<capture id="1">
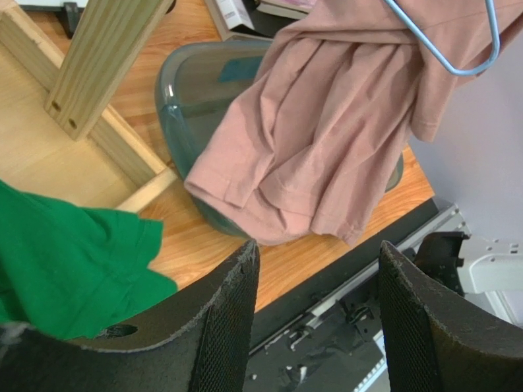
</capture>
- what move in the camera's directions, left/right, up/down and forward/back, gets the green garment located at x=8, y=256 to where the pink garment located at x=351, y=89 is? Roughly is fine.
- Right 10 inches, then up 5 inches, then forward 4 inches.
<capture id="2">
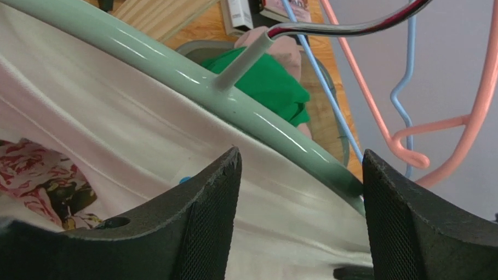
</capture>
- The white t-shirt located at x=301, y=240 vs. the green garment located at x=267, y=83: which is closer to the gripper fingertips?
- The white t-shirt.
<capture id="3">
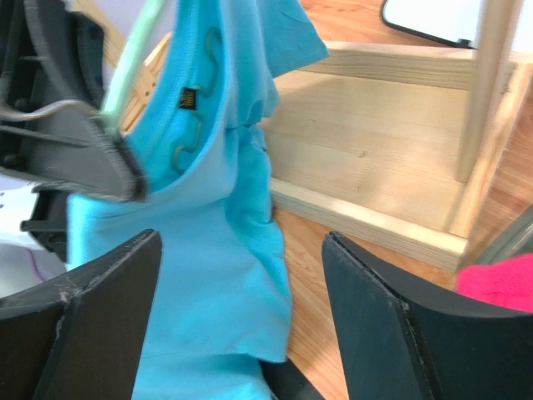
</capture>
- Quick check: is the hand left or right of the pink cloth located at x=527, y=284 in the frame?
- Left.
